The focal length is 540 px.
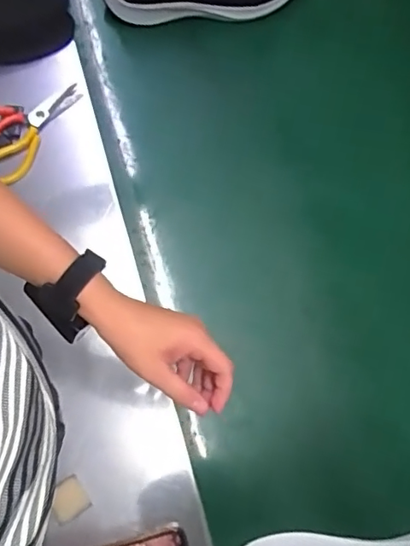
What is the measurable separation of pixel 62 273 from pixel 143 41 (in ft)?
1.89

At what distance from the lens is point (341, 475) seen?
0.74 metres

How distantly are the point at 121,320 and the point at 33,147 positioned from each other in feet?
1.40

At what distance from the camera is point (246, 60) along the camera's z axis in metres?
0.89

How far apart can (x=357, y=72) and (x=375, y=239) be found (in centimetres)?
30.2

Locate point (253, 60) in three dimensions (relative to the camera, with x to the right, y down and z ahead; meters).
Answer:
(0.077, -0.347, 0.886)

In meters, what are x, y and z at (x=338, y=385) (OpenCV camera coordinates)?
(0.192, 0.163, 0.797)

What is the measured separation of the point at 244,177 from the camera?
0.94 metres

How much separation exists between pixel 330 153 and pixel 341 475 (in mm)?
514

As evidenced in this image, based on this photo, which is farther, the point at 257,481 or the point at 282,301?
the point at 282,301

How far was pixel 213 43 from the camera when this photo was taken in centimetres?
87.8

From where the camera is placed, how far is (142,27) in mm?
844

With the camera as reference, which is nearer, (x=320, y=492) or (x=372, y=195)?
(x=320, y=492)

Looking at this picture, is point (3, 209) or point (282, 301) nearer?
point (3, 209)

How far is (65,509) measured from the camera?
64.8cm

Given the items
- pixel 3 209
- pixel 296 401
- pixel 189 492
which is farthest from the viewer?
pixel 296 401

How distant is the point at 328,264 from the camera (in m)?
0.88

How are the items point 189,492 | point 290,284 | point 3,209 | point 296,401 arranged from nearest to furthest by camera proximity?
point 3,209 < point 189,492 < point 296,401 < point 290,284

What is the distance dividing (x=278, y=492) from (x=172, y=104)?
25.15 inches

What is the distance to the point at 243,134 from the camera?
3.065 ft

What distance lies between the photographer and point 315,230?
35.62 inches

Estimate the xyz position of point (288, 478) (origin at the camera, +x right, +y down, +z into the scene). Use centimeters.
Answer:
(11.3, 28.4, 75.4)
